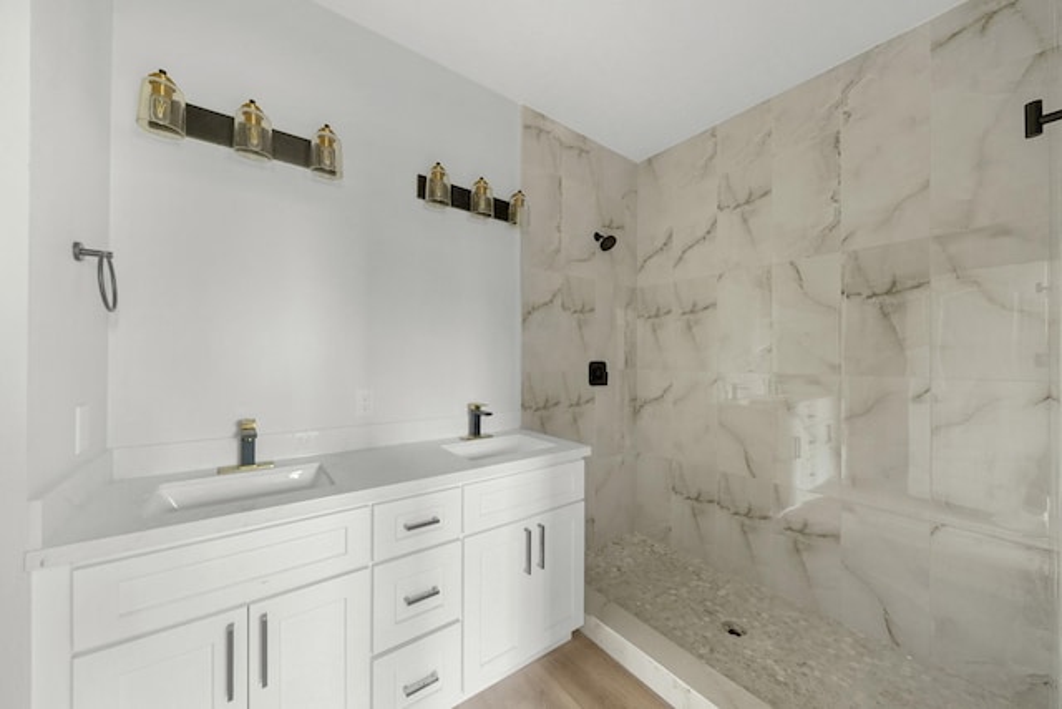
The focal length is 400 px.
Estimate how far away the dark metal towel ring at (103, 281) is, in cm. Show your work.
Opposite edges: (74, 241), (116, 309)
True size ~ 22.5 cm
Size in pixels = sqrt((116 - 74)**2 + (309 - 241)**2) = 80 px
Distance from the camera = focal length * true size / size in pixels = 400 * 22.5 / 80 = 112.5 cm
